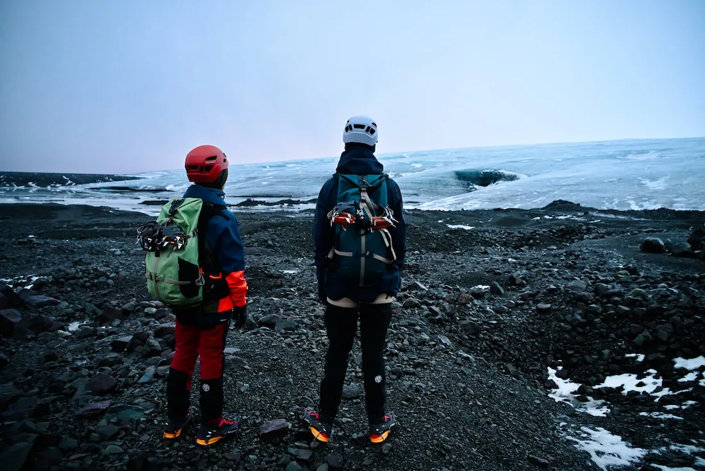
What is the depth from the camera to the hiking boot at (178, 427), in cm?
295.6
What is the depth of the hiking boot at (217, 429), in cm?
287.7
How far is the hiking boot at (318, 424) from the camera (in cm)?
291.6
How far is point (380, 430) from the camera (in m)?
2.86
